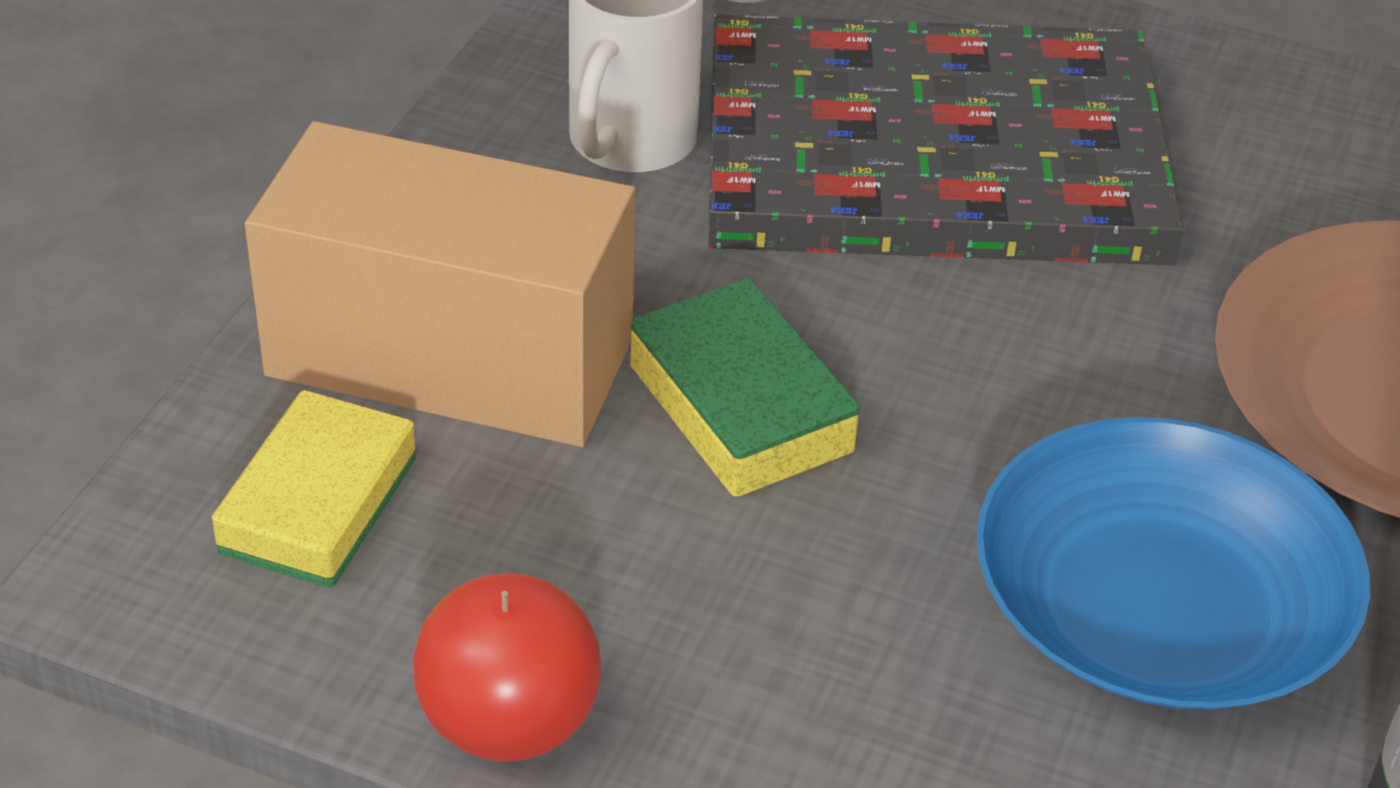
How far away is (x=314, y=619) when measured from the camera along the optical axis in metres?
1.055

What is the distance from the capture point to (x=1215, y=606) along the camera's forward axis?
3.522ft

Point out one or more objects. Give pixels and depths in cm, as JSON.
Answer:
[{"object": "mug", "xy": [634, 81], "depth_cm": 125.2}, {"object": "sponge", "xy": [315, 489], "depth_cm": 107.7}]

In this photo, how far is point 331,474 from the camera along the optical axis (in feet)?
3.558

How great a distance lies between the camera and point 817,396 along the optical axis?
1125mm

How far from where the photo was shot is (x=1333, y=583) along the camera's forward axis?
106.1cm

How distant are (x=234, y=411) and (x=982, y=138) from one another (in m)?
0.430

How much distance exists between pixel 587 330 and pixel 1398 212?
482 mm

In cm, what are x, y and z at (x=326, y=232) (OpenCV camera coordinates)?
(-17.3, -7.5, 109.5)

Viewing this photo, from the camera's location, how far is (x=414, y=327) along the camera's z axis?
111.5cm

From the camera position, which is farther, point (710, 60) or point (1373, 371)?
point (710, 60)

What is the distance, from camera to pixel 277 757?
1013 mm

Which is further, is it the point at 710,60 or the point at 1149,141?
the point at 710,60

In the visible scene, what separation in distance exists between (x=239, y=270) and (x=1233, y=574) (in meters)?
1.374

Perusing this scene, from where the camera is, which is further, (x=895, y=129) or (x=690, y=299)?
(x=895, y=129)

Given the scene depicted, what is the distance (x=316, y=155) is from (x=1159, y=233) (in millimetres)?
438

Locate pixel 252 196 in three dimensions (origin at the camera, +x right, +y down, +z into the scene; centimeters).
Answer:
(-44.4, -19.6, 234.2)

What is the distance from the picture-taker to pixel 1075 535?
110.0cm
